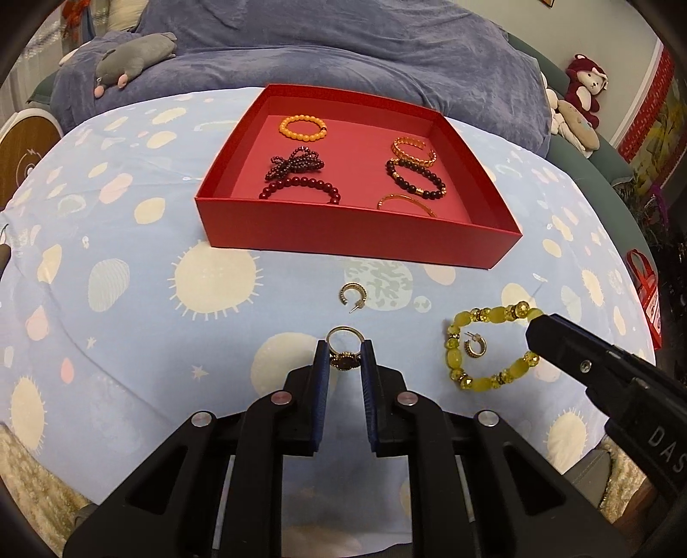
**Question:** In this picture, how far from the camera is pixel (265, 160)? Answer in a sentence.
**Answer:** Pixel (265, 160) lies at roughly 24.4 cm from the camera.

**Question:** Which is further into the scene, pixel (338, 250) or pixel (532, 360)? Answer in a sentence.
**Answer:** Between pixel (338, 250) and pixel (532, 360), the greater distance from the camera belongs to pixel (338, 250).

**Question:** Estimate depth: pixel (478, 197). Answer in a sentence.
**Answer:** The camera's distance to pixel (478, 197) comes out to 23.5 cm.

**Question:** Depth to pixel (356, 150), please. Answer in a sentence.
**Answer:** The camera depth at pixel (356, 150) is 28.1 cm.

**Question:** Compute the depth of pixel (397, 86) in camera coordinates. Answer in a sentence.
**Answer:** Seen from the camera, pixel (397, 86) lies at a depth of 71.6 cm.

**Question:** Depth to pixel (422, 427), please. Answer in a sentence.
**Answer:** The range from the camera to pixel (422, 427) is 6.4 cm.

